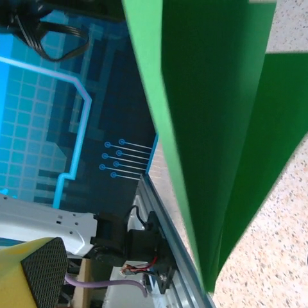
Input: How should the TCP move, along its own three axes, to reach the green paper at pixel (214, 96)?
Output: 0.7 cm right / 5.7 cm up / 0.0 cm back
